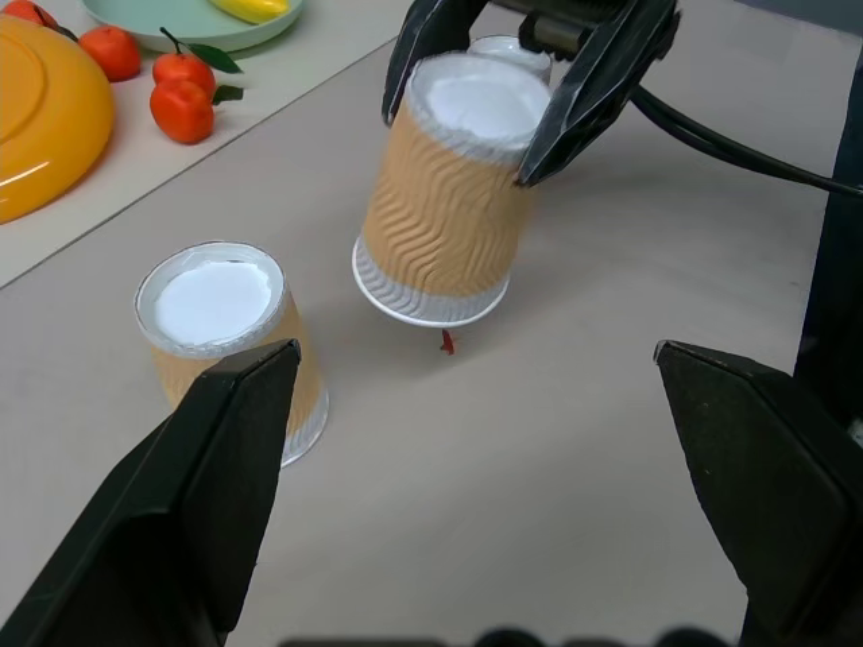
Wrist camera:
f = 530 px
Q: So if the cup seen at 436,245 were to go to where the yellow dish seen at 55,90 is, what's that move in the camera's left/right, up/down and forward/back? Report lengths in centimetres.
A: Left by 24.2 centimetres; up by 12.2 centimetres; forward by 13.4 centimetres.
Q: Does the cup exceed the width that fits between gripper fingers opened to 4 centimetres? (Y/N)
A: Y.
